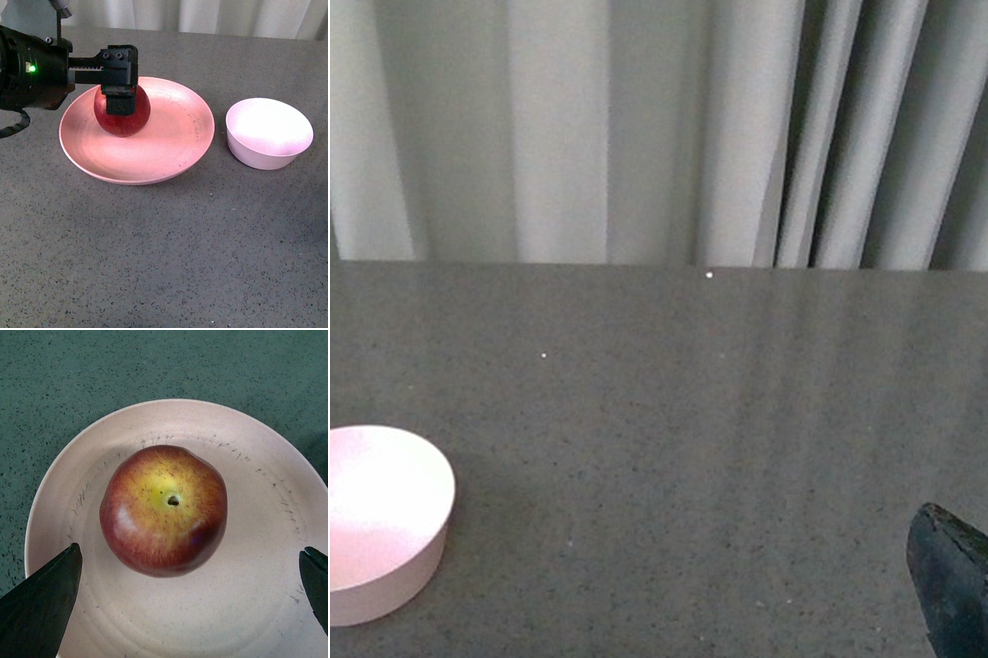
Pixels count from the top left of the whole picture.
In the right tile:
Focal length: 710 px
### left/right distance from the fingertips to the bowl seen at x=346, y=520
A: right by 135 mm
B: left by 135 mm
B

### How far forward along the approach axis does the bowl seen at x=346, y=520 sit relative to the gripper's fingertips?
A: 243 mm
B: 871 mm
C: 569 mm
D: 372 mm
A

